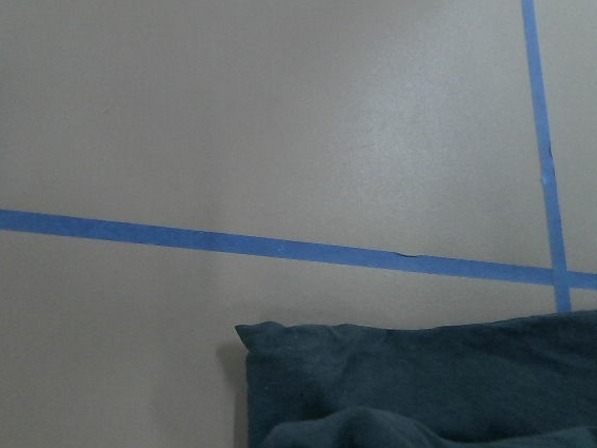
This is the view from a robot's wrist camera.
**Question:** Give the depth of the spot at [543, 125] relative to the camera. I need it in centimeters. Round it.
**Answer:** 32

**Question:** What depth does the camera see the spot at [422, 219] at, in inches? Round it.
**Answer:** 11

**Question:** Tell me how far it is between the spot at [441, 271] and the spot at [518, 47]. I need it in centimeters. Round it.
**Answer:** 17

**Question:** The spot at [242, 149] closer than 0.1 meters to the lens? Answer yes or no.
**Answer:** no

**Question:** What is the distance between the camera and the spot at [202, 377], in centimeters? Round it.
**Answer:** 23

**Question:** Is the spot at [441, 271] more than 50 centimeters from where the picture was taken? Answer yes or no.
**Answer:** no

